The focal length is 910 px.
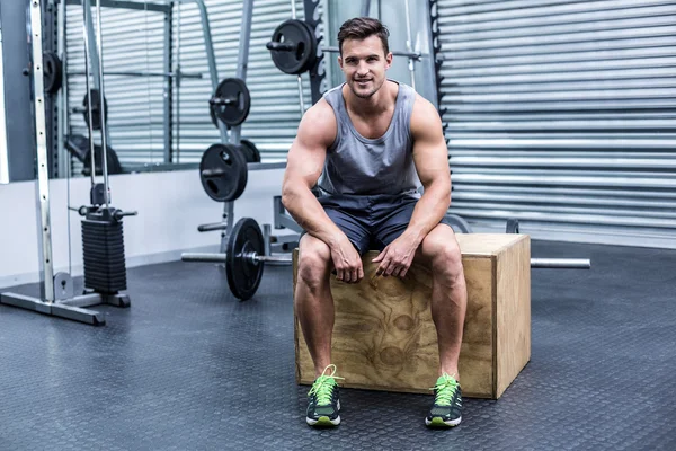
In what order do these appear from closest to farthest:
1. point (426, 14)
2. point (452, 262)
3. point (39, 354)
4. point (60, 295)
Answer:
1. point (452, 262)
2. point (39, 354)
3. point (60, 295)
4. point (426, 14)

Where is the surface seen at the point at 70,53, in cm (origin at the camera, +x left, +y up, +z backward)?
(144, 92, -487)

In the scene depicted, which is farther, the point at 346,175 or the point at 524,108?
the point at 524,108

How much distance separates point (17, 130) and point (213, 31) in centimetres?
160

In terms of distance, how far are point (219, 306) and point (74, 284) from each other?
104cm

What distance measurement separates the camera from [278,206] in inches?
200

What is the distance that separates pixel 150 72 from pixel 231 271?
1.77 metres

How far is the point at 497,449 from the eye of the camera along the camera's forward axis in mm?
2111

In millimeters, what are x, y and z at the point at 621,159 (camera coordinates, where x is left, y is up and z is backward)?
(-1630, 379, -5219)

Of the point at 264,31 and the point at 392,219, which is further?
the point at 264,31

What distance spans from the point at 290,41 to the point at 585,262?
1.96 meters

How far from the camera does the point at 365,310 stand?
2598 mm

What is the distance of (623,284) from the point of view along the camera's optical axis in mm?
4102

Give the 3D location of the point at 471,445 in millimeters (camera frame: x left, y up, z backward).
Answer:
(-315, -520, -2143)

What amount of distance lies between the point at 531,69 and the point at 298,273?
3.49m

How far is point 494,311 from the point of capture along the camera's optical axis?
2484mm

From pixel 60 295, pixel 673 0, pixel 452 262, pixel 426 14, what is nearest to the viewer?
pixel 452 262

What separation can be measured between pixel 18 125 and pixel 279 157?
1.90 meters

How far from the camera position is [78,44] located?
191 inches

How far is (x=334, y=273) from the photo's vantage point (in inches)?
100

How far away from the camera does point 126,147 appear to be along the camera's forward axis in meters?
5.09

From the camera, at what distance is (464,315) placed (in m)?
2.44

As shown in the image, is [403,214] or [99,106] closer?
[403,214]
